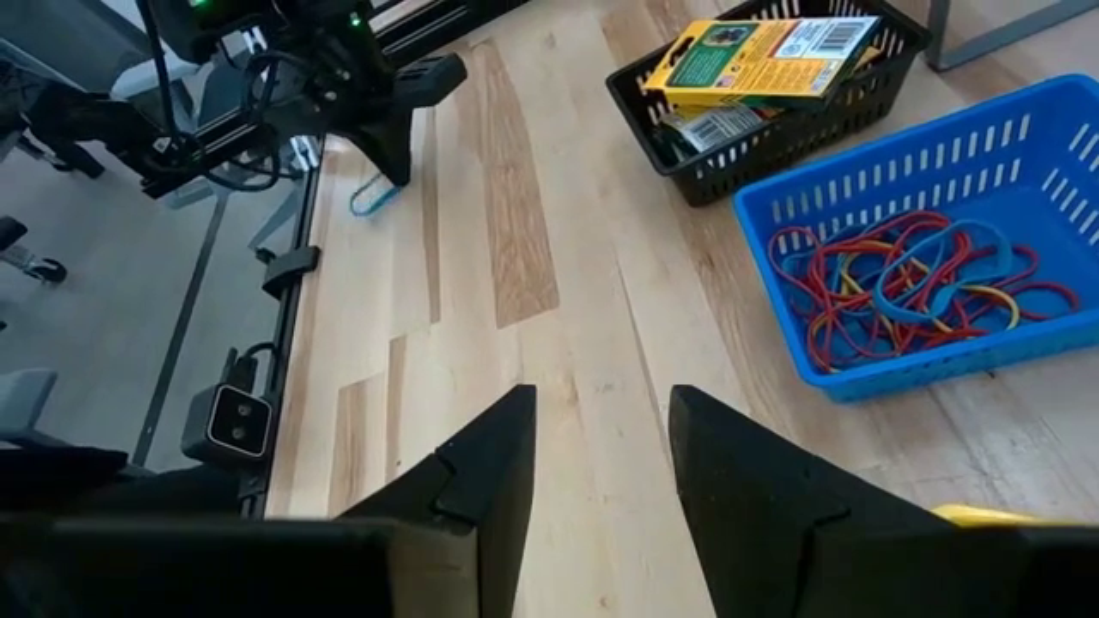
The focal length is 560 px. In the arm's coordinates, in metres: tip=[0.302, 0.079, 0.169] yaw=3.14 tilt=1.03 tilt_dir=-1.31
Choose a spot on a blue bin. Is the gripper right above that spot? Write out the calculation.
Blue bin: at (993, 165)
Going straight down, the gripper lands at: (739, 573)
Offset right in the image ≈ 0.157 m
Offset up in the image ≈ 0.169 m
Image right, in the arm's axes = (cos(yaw), sin(yaw)) = (cos(3.14), sin(3.14)) = (-1.000, 0.002)
Image up, in the arm's axes = (-sin(yaw), cos(yaw)) = (-0.002, -1.000)
Move = offset right × image right + offset up × image up = 0.157 × (-1.000, 0.002) + 0.169 × (-0.002, -1.000) = (-0.157, -0.169) m
New position = tip + move = (0.302, 0.079) + (-0.157, -0.169) = (0.145, -0.090) m
Distance to move = √((-0.157)² + (-0.169)²) = 0.231 m
Lined up (within 0.02 m)? 0.231 ≥ 0.02, so no
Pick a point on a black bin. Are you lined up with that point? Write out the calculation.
Black bin: at (752, 155)
Going straight down, the gripper lands at: (739, 573)
Offset right in the image ≈ 0.053 m
Offset up in the image ≈ 0.215 m
Image right, in the arm's axes = (cos(yaw), sin(yaw)) = (cos(3.14), sin(3.14)) = (-1.000, 0.002)
Image up, in the arm's axes = (-sin(yaw), cos(yaw)) = (-0.002, -1.000)
Move = offset right × image right + offset up × image up = 0.053 × (-1.000, 0.002) + 0.215 × (-0.002, -1.000) = (-0.053, -0.215) m
New position = tip + move = (0.302, 0.079) + (-0.053, -0.215) = (0.249, -0.136) m
Distance to move = √((-0.053)² + (-0.215)²) = 0.221 m
Lined up (within 0.02 m)? 0.221 ≥ 0.02, so no
